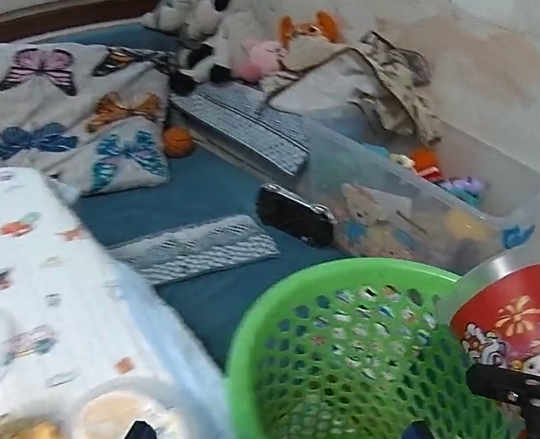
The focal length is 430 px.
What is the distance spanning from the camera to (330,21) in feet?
3.428

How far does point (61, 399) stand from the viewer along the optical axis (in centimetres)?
22.9

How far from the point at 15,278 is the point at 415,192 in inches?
22.54

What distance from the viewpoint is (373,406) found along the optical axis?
423 millimetres

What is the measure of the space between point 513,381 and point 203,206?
0.849 metres

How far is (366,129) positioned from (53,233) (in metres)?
0.707

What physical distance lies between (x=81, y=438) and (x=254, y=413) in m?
0.099

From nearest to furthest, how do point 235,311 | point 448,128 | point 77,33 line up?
point 235,311, point 448,128, point 77,33

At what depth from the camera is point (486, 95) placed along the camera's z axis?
0.799m

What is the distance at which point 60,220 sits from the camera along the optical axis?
387 millimetres

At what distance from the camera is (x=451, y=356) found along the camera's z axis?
36.9 centimetres

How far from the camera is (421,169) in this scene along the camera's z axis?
0.882 meters

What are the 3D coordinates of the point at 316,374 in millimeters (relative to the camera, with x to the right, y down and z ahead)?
(44, 146, 392)

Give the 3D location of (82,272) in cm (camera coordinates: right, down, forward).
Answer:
(-15.2, 3.7, 32.8)

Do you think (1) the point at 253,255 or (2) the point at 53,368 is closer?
(2) the point at 53,368

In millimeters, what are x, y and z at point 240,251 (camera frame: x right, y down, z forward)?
(-57, 61, 833)

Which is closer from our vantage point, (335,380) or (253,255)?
(335,380)

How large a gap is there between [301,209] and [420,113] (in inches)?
12.61

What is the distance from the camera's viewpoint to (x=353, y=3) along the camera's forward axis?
3.210ft

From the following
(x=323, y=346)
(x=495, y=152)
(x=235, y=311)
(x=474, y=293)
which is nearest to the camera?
(x=474, y=293)

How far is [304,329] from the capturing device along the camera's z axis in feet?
1.141

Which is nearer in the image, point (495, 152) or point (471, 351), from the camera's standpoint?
point (471, 351)

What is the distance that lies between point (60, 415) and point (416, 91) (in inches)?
35.53
